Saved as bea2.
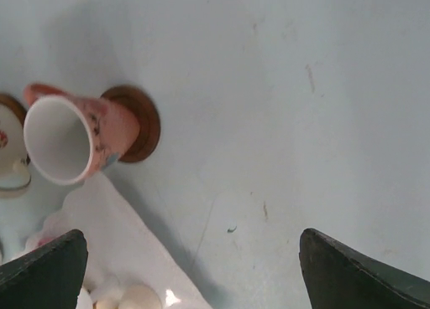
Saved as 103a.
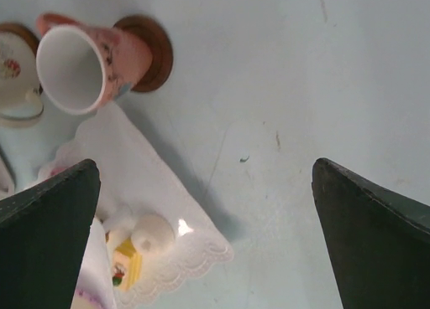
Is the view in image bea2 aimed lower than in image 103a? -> No.
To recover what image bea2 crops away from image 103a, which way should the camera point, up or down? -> Down.
